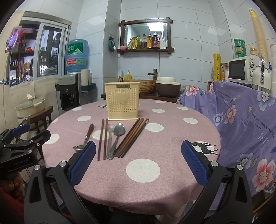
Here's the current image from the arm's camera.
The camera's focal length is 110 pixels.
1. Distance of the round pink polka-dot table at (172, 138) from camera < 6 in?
No
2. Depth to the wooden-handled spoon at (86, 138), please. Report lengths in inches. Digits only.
11.5
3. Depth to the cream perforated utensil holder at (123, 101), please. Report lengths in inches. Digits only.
16.4
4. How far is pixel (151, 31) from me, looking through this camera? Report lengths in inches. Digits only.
45.9
